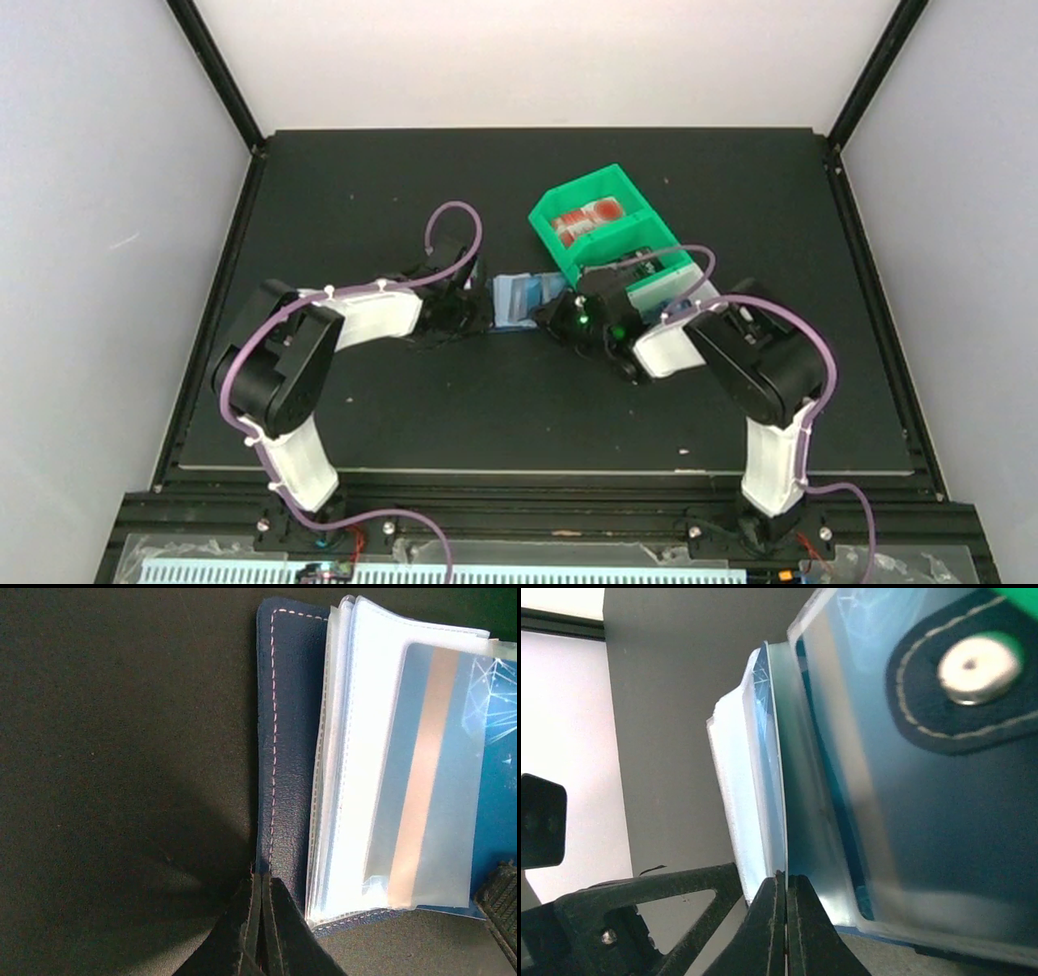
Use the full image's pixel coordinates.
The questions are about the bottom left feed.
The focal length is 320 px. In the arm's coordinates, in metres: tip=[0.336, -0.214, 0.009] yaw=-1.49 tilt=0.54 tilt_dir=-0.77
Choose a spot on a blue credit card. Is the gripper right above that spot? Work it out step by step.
Blue credit card: at (436, 774)
Where the gripper would land: (260, 892)
Gap right in the image ~ 0.064 m
Gap up in the image ~ 0.035 m
Image right, in the arm's axes = (cos(yaw), sin(yaw)) = (cos(-1.49), sin(-1.49)) = (0.081, -0.997)
Image up, in the arm's axes = (-sin(yaw), cos(yaw)) = (0.997, 0.081)
Move = gap right * image right + gap up * image up = 0.064 * (0.081, -0.997) + 0.035 * (0.997, 0.081) = (0.040, -0.061) m
Goal = tip + move = (0.336, -0.214) + (0.040, -0.061) = (0.376, -0.275) m
Distance to move = sqrt(0.040**2 + (-0.061)**2) = 0.073 m
Lined up (within 0.02 m)? 0.073 >= 0.02, so no
